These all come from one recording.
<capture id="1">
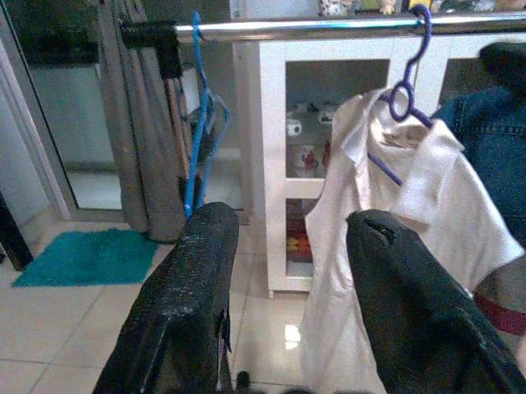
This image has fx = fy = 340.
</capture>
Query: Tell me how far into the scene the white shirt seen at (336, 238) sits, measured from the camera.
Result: 51 centimeters, roughly.
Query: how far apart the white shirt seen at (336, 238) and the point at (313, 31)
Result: My estimate is 29 centimeters.
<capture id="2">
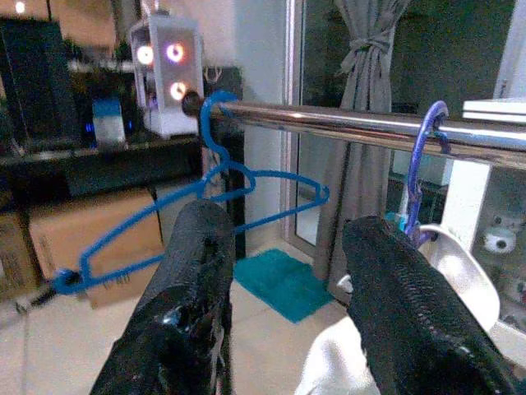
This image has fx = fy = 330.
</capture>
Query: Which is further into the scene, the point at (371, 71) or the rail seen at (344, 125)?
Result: That's the point at (371, 71).
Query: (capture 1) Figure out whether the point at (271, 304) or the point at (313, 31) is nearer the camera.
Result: It's the point at (313, 31).
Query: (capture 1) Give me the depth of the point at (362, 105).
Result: About 39 centimeters from the camera.
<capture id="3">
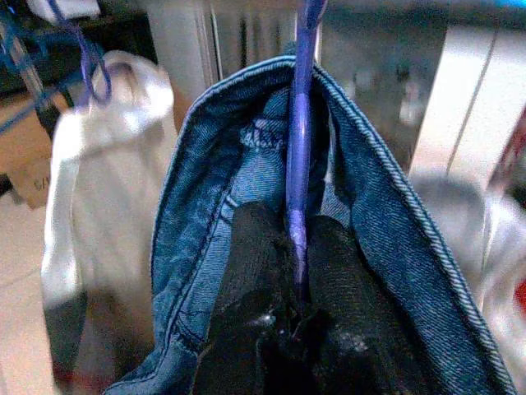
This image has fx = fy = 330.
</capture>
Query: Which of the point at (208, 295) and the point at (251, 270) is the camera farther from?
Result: The point at (208, 295) is further away.
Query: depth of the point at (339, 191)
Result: That's 10 centimeters.
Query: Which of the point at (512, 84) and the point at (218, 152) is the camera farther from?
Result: the point at (512, 84)
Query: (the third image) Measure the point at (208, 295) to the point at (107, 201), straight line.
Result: 20 centimeters
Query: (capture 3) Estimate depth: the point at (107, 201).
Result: I'd estimate 28 centimeters.
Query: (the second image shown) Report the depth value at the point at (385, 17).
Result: Close to 97 centimeters.
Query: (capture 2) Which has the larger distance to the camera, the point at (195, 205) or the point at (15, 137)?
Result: The point at (15, 137) lies farther out.
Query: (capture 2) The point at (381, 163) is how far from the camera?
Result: It's roughly 102 centimeters from the lens.
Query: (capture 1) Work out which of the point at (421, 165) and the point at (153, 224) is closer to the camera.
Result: Pretty sure it's the point at (421, 165).
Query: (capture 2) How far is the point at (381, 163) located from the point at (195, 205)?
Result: It's about 100 centimeters.
